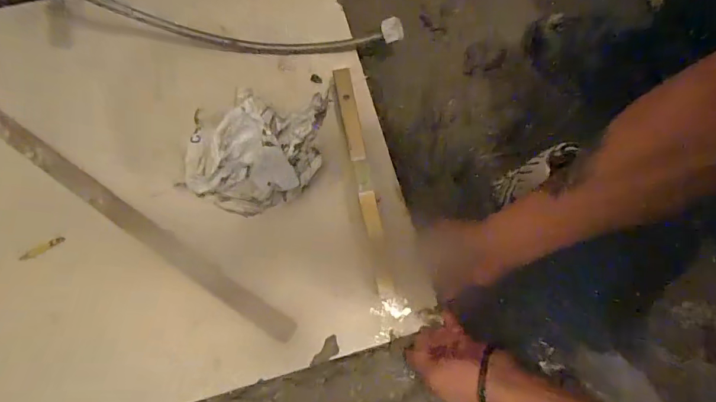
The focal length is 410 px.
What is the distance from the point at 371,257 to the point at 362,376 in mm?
150

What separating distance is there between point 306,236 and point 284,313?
0.101 meters

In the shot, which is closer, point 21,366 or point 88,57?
point 21,366

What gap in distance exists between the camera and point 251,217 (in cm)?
53.9

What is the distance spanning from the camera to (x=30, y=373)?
472 mm

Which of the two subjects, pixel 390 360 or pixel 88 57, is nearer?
pixel 390 360

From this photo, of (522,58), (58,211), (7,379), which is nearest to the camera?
(7,379)

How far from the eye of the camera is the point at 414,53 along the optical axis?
0.629 metres

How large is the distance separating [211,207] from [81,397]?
26.5cm

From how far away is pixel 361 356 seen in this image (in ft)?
1.683

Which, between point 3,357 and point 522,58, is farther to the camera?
point 522,58

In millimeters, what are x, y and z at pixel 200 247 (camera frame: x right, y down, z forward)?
(-202, 60, 522)

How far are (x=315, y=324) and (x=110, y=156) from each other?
0.361m

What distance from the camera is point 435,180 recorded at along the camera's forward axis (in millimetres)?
583

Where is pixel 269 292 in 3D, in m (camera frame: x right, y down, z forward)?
(-0.111, 0.115, 0.511)

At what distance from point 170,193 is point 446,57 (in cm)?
44.7

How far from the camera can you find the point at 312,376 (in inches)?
20.18

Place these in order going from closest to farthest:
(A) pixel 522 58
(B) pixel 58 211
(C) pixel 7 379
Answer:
(C) pixel 7 379, (B) pixel 58 211, (A) pixel 522 58

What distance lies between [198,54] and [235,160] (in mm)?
245

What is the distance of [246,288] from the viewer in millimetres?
511

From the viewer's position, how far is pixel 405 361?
19.86 inches

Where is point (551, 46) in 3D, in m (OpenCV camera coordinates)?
(0.270, -0.215, 0.569)

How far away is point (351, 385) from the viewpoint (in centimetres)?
51.1
